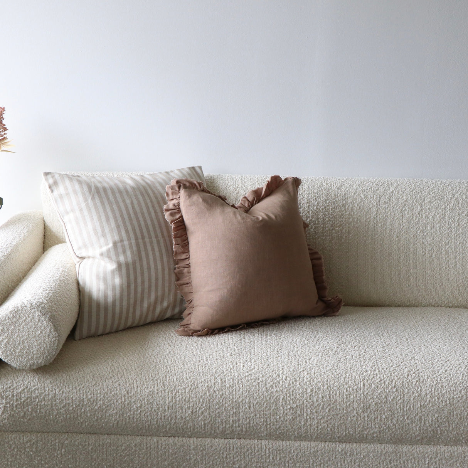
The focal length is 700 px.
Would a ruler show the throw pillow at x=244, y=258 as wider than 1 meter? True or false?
False
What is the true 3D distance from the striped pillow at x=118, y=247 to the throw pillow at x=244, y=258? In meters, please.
0.38
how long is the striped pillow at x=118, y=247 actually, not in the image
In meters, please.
0.45
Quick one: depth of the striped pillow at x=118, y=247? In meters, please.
2.08
